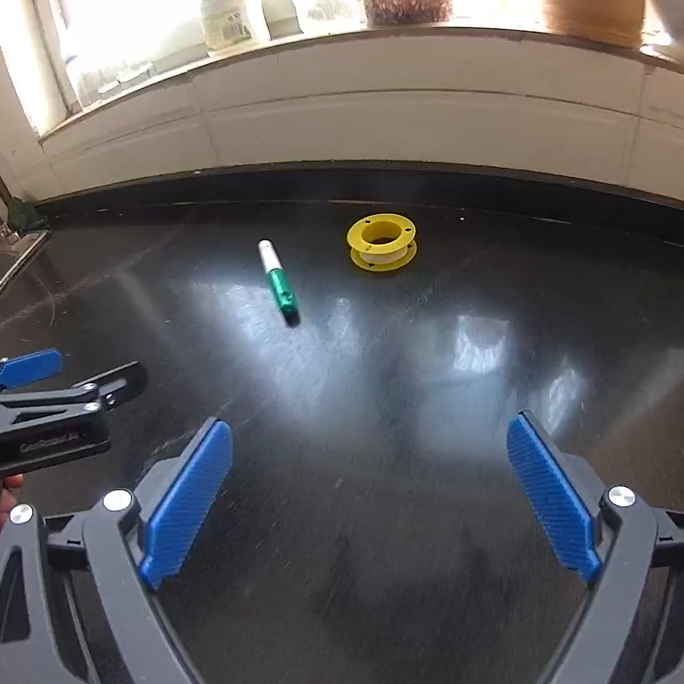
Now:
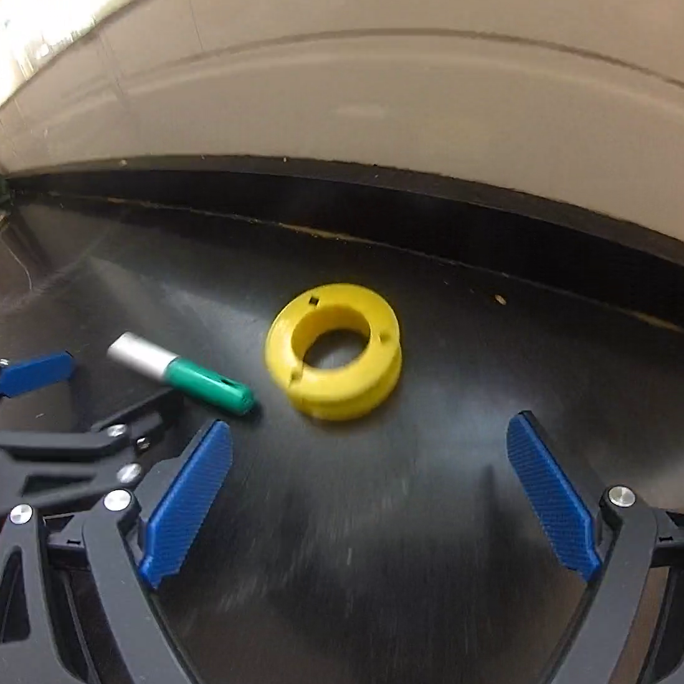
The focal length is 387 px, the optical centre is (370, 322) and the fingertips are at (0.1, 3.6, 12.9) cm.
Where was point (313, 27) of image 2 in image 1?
[364, 86]
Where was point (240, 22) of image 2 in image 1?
[312, 81]
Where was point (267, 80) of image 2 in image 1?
[328, 115]
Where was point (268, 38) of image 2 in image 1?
[332, 91]
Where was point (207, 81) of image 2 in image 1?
[283, 115]
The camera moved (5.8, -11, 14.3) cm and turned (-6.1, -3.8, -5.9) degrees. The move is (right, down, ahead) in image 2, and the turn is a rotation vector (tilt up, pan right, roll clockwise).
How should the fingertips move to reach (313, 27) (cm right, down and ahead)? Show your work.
In image 1: (364, 86)
Lens distortion: too large to triangulate
Estimated depth ~ 14.3 cm
Right of the camera ~ -2.8 cm
Down from the camera ~ -14.0 cm
Offset = (right, down, depth) - fingertips = (-2.8, -14.0, 14.3) - (0.1, 3.6, 12.9) = (-2.9, -17.6, 1.4) cm
Between the fingers? no
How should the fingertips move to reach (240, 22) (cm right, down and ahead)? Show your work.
In image 1: (312, 81)
Lens distortion: too large to triangulate
Estimated depth ~ 15.0 cm
Right of the camera ~ -6.9 cm
Down from the camera ~ -15.9 cm
Offset = (right, down, depth) - fingertips = (-6.9, -15.9, 15.0) - (0.1, 3.6, 12.9) = (-7.0, -19.5, 2.1) cm
Between the fingers? no
